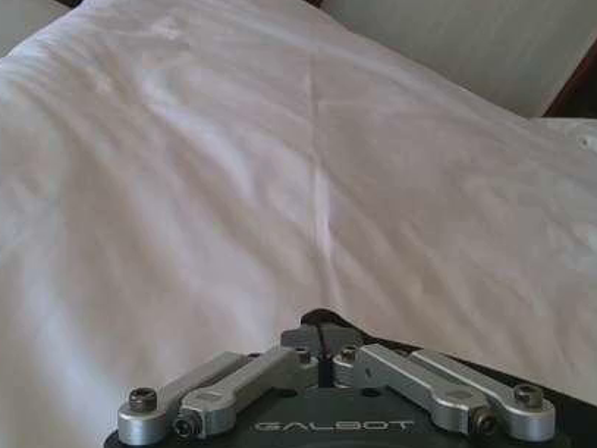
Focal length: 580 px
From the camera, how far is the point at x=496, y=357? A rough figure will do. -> 0.42 m
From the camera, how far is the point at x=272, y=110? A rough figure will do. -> 0.59 m
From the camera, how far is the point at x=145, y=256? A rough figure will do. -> 0.34 m
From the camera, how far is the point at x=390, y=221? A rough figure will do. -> 0.51 m
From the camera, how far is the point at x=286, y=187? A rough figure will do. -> 0.47 m
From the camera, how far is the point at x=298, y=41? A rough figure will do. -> 0.88 m
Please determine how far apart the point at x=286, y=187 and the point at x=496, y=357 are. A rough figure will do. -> 0.20 m
